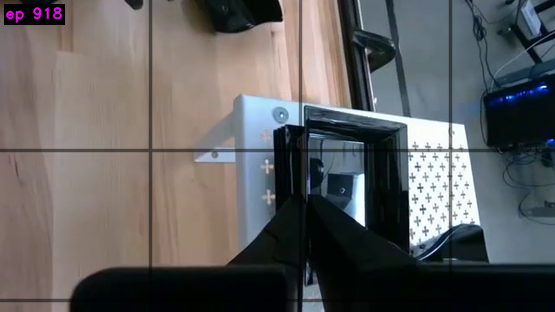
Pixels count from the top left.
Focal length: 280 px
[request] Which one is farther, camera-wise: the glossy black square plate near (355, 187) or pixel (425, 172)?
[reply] I think pixel (425, 172).
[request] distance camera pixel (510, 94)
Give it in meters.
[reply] Somewhere near 2.24 m.
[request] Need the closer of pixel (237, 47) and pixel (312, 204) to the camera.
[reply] Going with pixel (312, 204).
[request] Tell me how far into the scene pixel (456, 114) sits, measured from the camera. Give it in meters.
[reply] Estimated at 2.18 m.
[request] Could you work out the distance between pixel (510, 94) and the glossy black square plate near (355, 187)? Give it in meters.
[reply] Best guess: 2.80 m.
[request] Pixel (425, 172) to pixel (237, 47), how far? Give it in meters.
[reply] About 0.23 m, straight-line.
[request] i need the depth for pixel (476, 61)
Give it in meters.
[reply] Close to 2.46 m.
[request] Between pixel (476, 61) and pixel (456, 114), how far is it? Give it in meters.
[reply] My estimate is 0.68 m.
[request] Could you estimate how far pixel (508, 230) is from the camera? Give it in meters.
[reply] Around 2.27 m.
